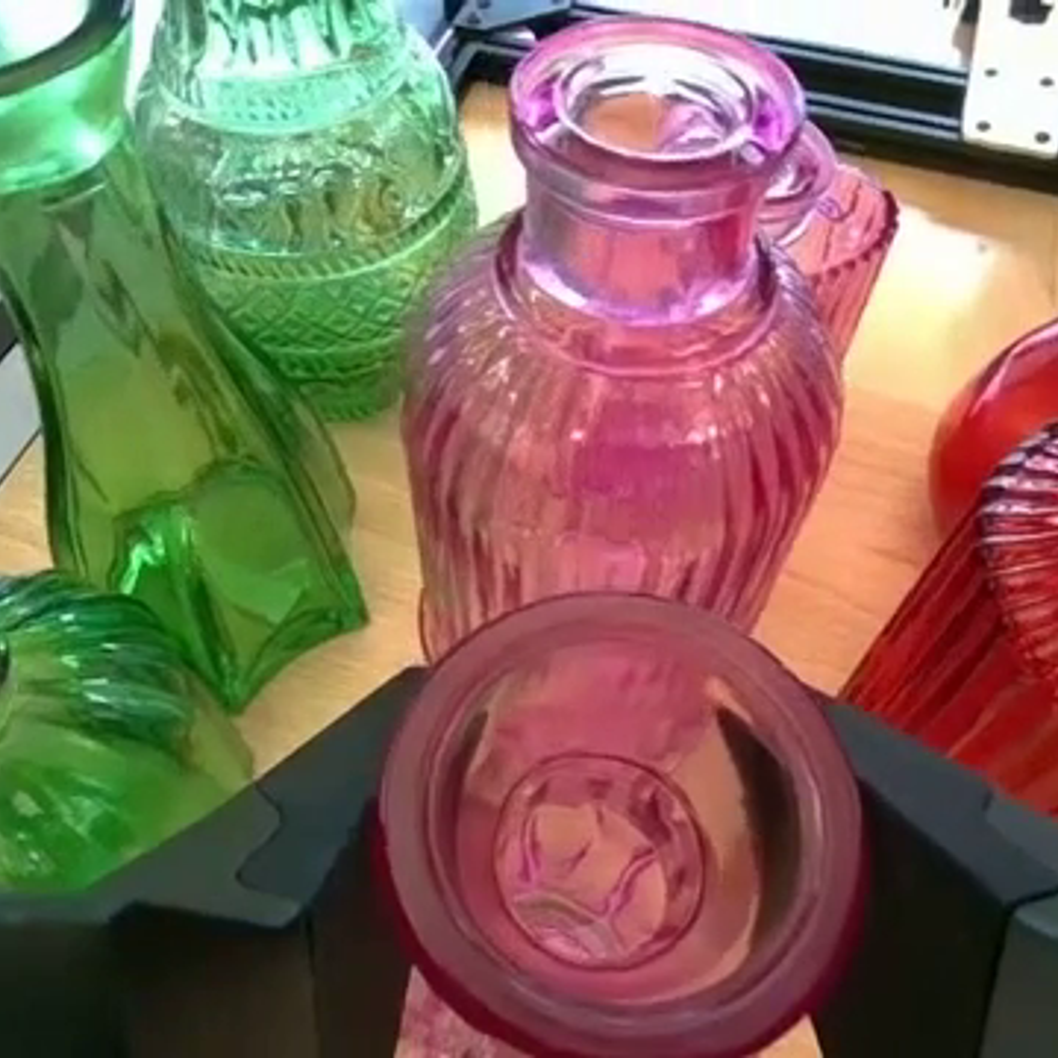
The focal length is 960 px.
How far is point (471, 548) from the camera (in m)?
0.13
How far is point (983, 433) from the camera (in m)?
0.20
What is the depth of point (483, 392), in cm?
11.8
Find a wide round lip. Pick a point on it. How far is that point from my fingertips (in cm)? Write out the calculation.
Where the fingertips would meet: pixel (584, 704), depth ≈ 11.0 cm
Wide round lip: pixel (803, 950), depth ≈ 6.9 cm
Ahead = object depth − fingertip depth = 6.9 − 11.0 = -4.1 cm
Right of the fingertips ≈ 1.2 cm
Down from the fingertips ≈ 1.1 cm
Total distance = √(ahead² + right² + down²) = √((-4.1)² + 1.2² + 1.1²) = 4.4 cm
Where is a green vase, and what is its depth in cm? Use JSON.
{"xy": [7, 739], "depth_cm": 13.0}
